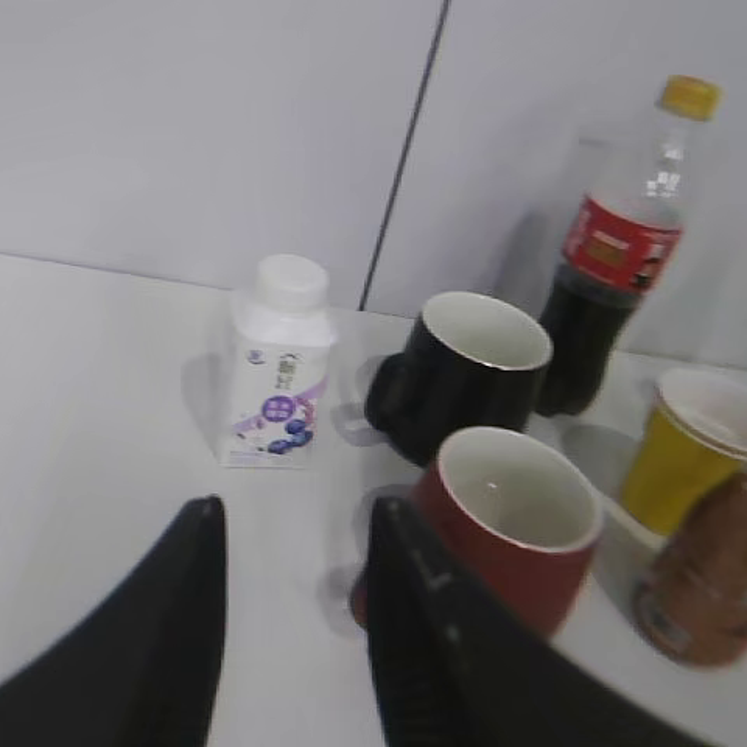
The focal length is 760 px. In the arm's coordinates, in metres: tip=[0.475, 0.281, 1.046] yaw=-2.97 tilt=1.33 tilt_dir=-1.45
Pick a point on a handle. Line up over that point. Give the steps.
Handle: pixel (392, 389)
Spot straight below the gripper: below the image
Gap right in the image ≈ 0.106 m
Gap up in the image ≈ 0.301 m
Image right, in the arm's axes = (cos(yaw), sin(yaw)) = (cos(-2.97), sin(-2.97)) = (-0.985, -0.171)
Image up, in the arm's axes = (-sin(yaw), cos(yaw)) = (0.171, -0.985)
Move = gap right × image right + gap up × image up = 0.106 × (-0.985, -0.171) + 0.301 × (0.171, -0.985) = (-0.053, -0.315) m
Goal = tip + move = (0.475, 0.281) + (-0.053, -0.315) = (0.422, -0.034) m
Distance to move = √((-0.053)² + (-0.315)²) = 0.319 m
Lined up to begin with (within 0.02 m)? 0.319 ≥ 0.02, so no
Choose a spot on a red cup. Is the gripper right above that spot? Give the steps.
Red cup: pixel (514, 509)
Spot straight below the gripper: below the image
Gap right in the image ≈ 0.155 m
Gap up in the image ≈ 0.199 m
Image right, in the arm's axes = (cos(yaw), sin(yaw)) = (cos(-2.97), sin(-2.97)) = (-0.985, -0.171)
Image up, in the arm's axes = (-sin(yaw), cos(yaw)) = (0.171, -0.985)
Move = gap right × image right + gap up × image up = 0.155 × (-0.985, -0.171) + 0.199 × (0.171, -0.985) = (-0.119, -0.223) m
Goal = tip + move = (0.475, 0.281) + (-0.119, -0.223) = (0.356, 0.058) m
Distance to move = √((-0.119)² + (-0.223)²) = 0.253 m
Lined up (within 0.02 m)? 0.253 ≥ 0.02, so no
